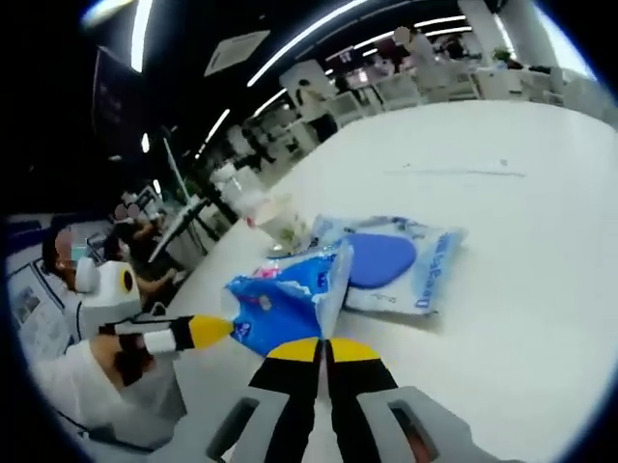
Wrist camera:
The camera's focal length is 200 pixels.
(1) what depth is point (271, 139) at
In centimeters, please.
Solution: That's 427.3 centimeters.
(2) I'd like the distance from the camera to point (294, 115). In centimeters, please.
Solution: Roughly 393.9 centimeters from the viewpoint.
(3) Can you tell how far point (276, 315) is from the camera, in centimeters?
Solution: It's about 16.6 centimeters away.
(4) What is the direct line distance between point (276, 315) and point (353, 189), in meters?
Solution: approx 0.308 meters
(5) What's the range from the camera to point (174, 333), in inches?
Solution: The camera is 5.6 inches from point (174, 333).
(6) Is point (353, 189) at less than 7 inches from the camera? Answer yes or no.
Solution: no
